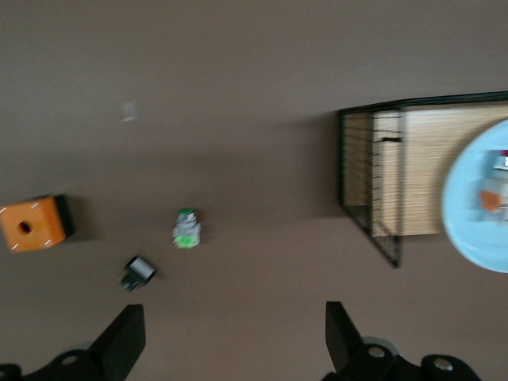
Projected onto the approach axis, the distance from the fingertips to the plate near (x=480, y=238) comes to 8.0 inches.
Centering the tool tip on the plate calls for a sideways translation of 11.0 inches right.
